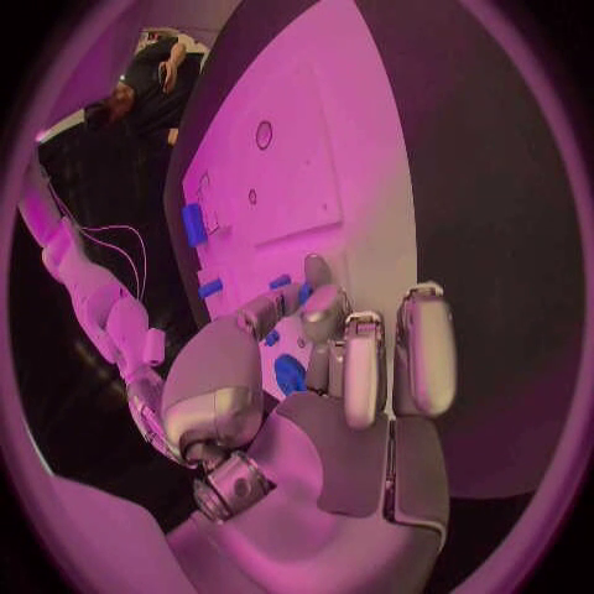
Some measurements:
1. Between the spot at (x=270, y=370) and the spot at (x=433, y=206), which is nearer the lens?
the spot at (x=433, y=206)
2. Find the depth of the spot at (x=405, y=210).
0.089 m
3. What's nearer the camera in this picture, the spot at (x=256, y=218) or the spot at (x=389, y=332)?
the spot at (x=389, y=332)
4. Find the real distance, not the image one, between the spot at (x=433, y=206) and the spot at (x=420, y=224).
0.013 m
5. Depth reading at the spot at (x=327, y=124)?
0.097 m
